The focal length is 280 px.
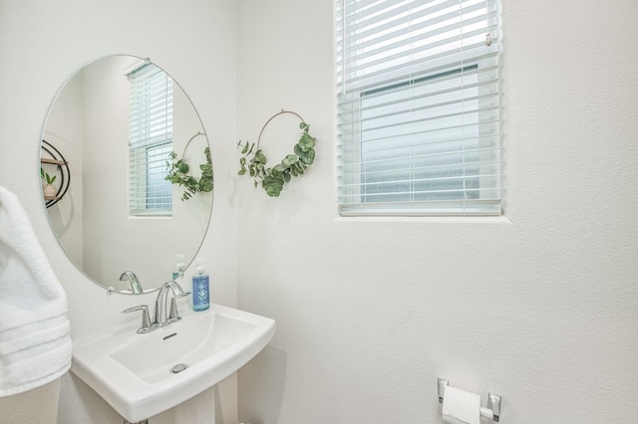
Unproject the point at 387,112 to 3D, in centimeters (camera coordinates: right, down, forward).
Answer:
(27, -39, 111)

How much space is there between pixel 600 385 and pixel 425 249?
0.55m

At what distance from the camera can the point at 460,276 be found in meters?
0.92

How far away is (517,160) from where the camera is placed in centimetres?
84

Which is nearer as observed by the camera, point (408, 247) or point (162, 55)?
point (408, 247)

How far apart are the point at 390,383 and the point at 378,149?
34.9 inches

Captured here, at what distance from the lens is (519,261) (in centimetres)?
83

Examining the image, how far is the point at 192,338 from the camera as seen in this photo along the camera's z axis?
116 cm

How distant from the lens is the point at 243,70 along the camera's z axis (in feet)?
4.88

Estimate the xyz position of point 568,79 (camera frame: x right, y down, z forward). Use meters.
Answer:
(0.69, -0.37, 0.78)

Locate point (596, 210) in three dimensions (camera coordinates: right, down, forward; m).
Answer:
(0.74, 0.00, 0.75)

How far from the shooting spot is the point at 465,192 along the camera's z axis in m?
0.97

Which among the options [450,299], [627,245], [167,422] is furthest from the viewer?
[167,422]

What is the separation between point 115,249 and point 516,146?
143 centimetres

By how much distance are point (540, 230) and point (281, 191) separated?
969mm

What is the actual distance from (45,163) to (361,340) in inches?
49.6

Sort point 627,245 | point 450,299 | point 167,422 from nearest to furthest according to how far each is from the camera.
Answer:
point 627,245, point 450,299, point 167,422

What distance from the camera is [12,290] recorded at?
66 cm

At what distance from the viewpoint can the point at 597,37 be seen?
747 mm

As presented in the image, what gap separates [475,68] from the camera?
96 cm

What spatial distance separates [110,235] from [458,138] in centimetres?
131

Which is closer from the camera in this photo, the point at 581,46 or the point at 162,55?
the point at 581,46

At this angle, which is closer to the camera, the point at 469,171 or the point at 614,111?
the point at 614,111
